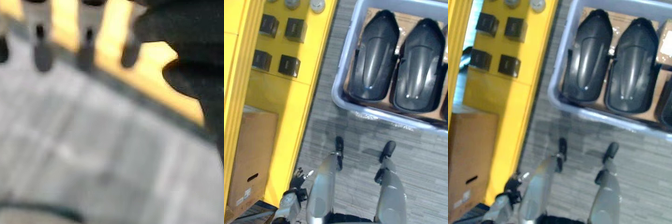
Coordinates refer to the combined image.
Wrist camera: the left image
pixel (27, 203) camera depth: 18.6 in
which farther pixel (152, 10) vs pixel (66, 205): Pixel (66, 205)
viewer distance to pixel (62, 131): 20.6 in
